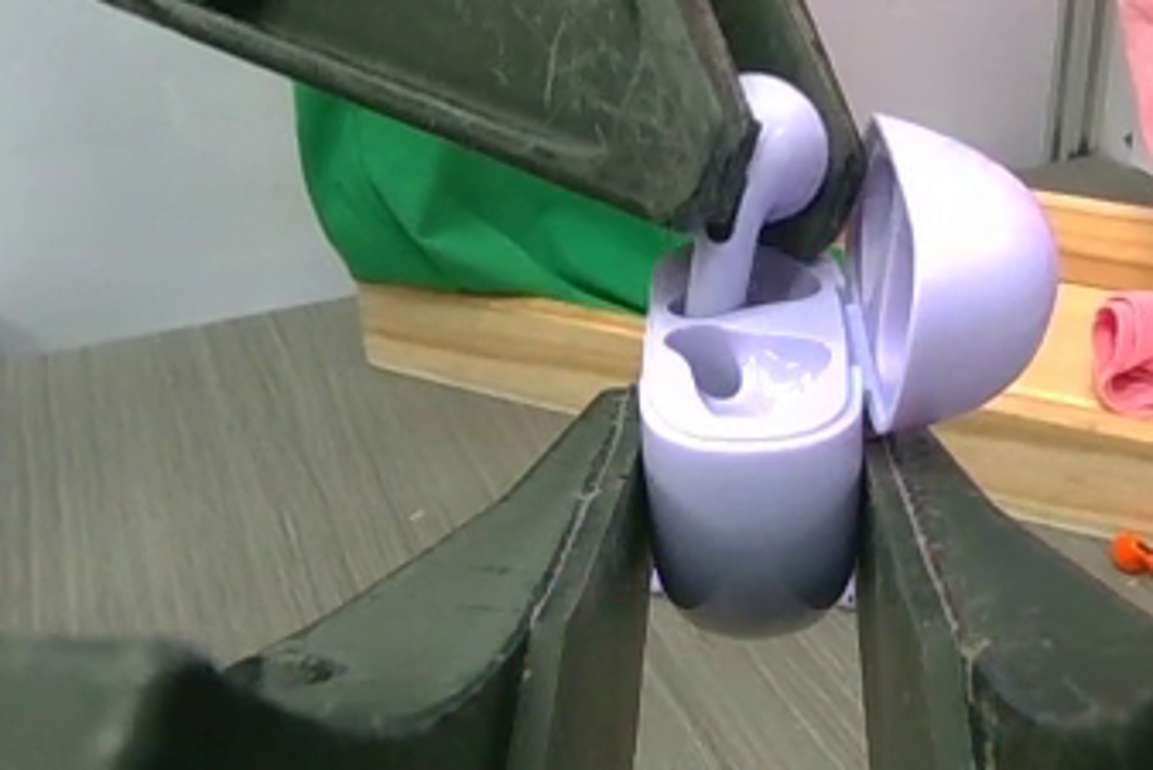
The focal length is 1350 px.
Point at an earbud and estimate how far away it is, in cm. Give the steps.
Position in the image: (785, 176)
Endpoints: (732, 310), (795, 90)
Span in the image = √((795 − 732)² + (310 − 90)²) = 229 px
True span ≈ 2.3 cm
Depth = focal length × true span ÷ span in the image = 1350 × 2.3 ÷ 229 = 13.6 cm
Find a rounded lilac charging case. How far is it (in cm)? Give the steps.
Position in the image: (778, 357)
Endpoints: (700, 620), (932, 131)
Span in the image = √((932 − 700)² + (620 − 131)²) = 541 px
True span ≈ 5.0 cm
Depth = focal length × true span ÷ span in the image = 1350 × 5.0 ÷ 541 = 12.5 cm
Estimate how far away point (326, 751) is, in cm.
4.4
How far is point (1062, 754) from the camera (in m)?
0.043
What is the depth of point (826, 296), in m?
0.131
